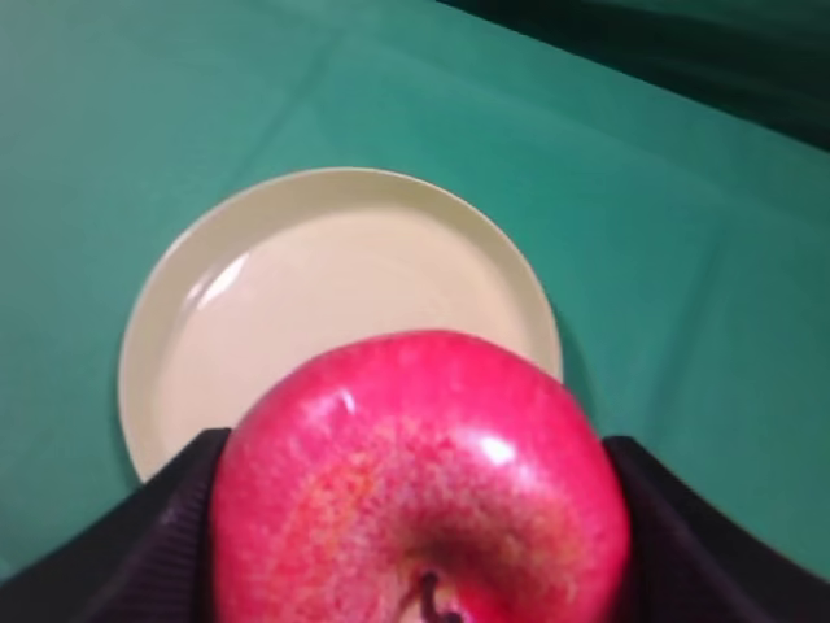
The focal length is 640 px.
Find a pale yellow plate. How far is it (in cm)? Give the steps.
Location: (324, 286)
Edge pixels: (120, 351), (520, 254)
Span in the image = √((520 - 120)² + (351 - 254)²) = 412 px
Actual span ≈ 17.8 cm
Depth = focal length · actual span / span in the image = 640 · 17.8 / 412 = 27.7 cm
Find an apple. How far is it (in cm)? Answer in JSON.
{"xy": [415, 480], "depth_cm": 8.5}
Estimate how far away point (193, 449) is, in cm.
10.8
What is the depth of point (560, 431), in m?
0.091
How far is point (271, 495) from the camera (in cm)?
8.6
